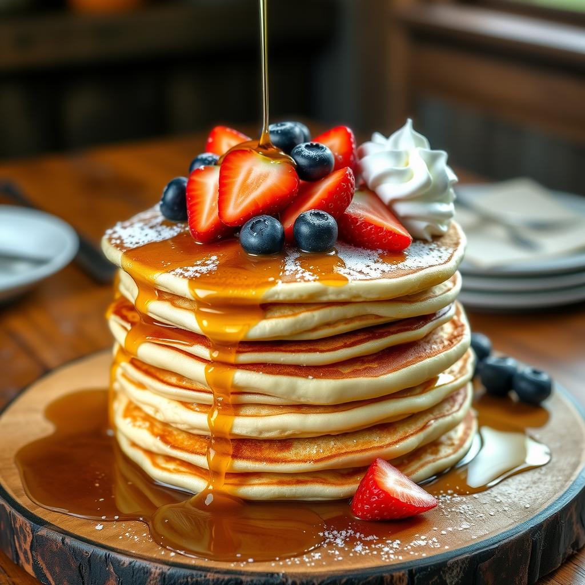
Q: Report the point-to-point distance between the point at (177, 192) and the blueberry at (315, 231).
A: 7.0 centimeters
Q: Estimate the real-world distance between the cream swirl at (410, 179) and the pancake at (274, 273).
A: 8.1 centimeters
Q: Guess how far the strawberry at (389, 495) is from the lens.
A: 44.7 centimeters
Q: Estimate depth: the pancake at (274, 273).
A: 44.9 centimeters
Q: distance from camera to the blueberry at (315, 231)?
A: 45.7 centimeters
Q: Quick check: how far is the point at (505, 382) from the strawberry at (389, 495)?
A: 12.7 centimeters
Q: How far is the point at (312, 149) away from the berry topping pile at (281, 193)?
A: 2.3 centimeters
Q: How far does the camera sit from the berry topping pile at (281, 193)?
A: 47.2 centimeters
